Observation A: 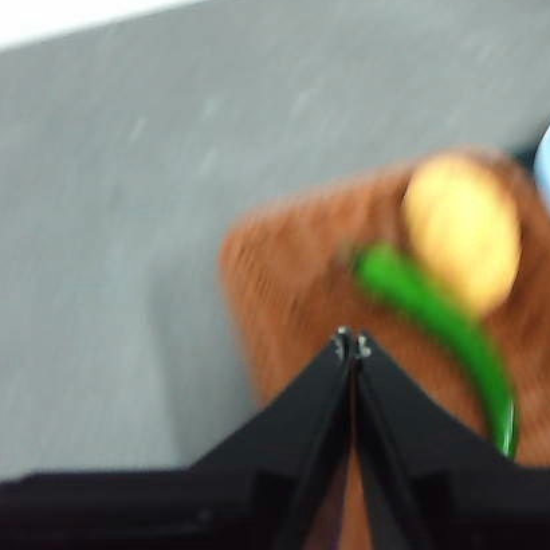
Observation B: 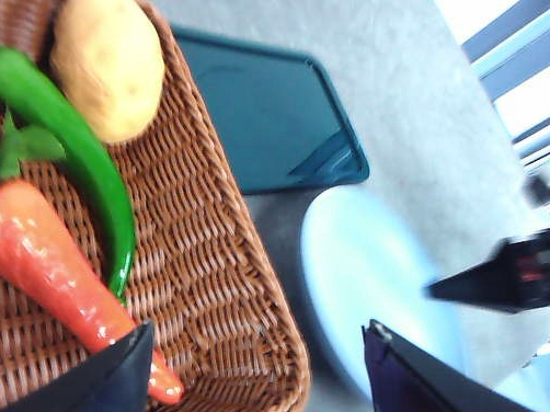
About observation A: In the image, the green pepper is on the right.
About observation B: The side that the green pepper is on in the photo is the left.
